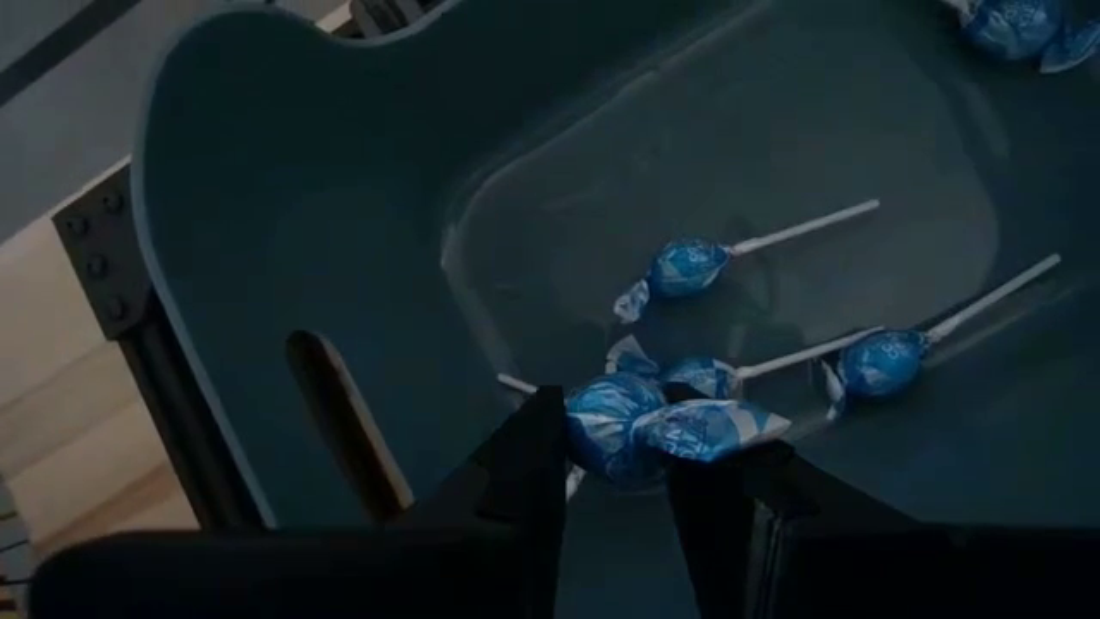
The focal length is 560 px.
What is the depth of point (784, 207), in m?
0.20
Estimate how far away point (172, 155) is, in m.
0.12
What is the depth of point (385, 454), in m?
0.15
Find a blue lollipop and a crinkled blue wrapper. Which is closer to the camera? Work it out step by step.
Blue lollipop: at (693, 258), depth ≈ 19.3 cm
Crinkled blue wrapper: at (621, 396), depth ≈ 9.6 cm
Compare the depths: 9.6 < 19.3
Answer: crinkled blue wrapper
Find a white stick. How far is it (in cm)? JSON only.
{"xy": [1021, 281], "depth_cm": 18.5}
